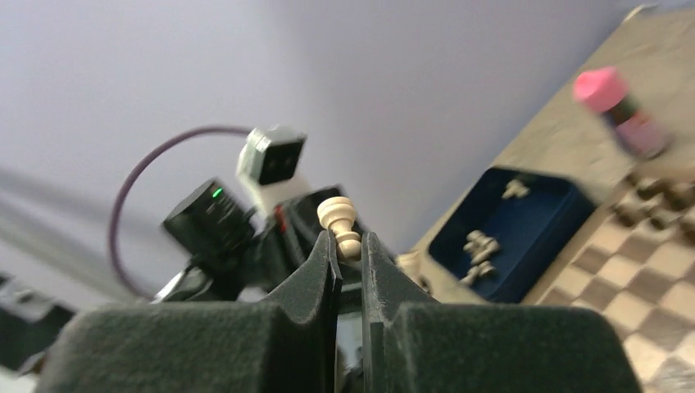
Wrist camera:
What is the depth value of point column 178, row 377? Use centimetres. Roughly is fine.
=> 3 centimeters
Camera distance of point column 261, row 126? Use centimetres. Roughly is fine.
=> 66 centimeters
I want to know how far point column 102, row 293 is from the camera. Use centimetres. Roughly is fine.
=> 74 centimeters
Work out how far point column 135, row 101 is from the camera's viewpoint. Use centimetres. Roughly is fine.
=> 62 centimeters
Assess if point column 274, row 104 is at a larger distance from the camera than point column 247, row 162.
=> yep
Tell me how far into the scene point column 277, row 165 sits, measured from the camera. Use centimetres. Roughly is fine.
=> 28 centimeters
